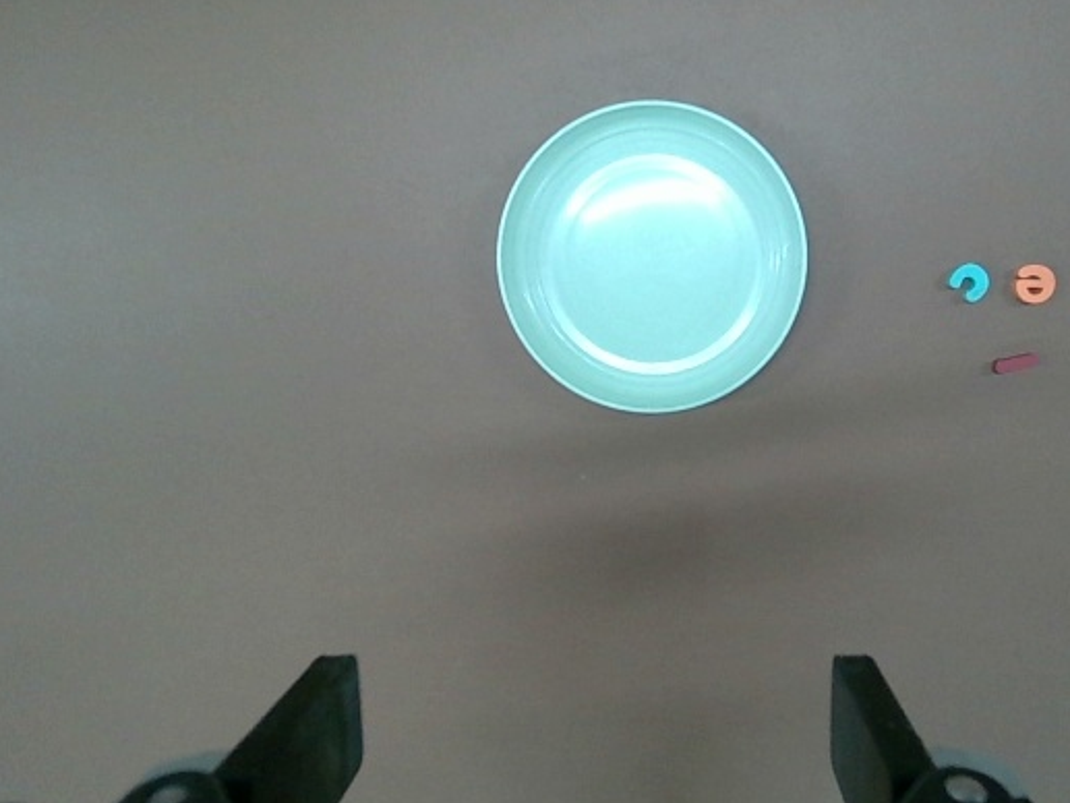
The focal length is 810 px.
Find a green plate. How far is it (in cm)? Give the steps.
Position in the image: (652, 236)
Endpoints: (651, 102), (651, 412)
Apparent span = 412 - 102 = 310 px
Real span ≈ 19.8 cm
Depth = focal length * real span / apparent span = 810 * 19.8 / 310 = 51.7 cm
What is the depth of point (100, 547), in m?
0.584
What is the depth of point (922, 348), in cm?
53.4
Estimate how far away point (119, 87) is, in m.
0.536
